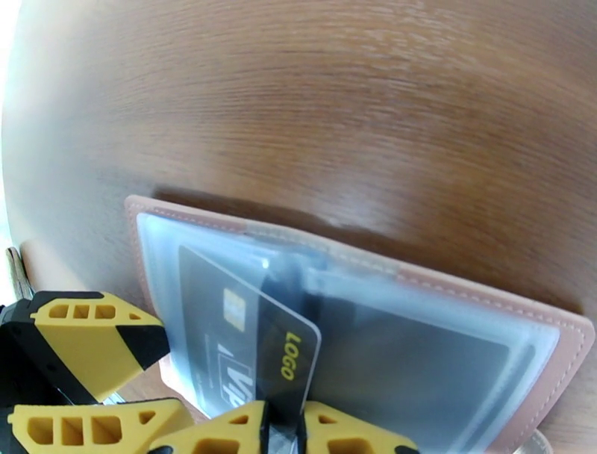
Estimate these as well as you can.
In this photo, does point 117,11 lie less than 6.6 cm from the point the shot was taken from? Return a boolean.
False

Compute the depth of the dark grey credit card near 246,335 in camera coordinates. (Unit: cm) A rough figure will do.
I'd say 9 cm.

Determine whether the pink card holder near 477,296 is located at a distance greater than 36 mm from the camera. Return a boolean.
True

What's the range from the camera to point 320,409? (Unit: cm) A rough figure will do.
It's 8 cm away.

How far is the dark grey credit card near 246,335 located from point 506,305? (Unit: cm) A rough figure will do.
Just about 7 cm.

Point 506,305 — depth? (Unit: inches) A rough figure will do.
I'd say 2 in.

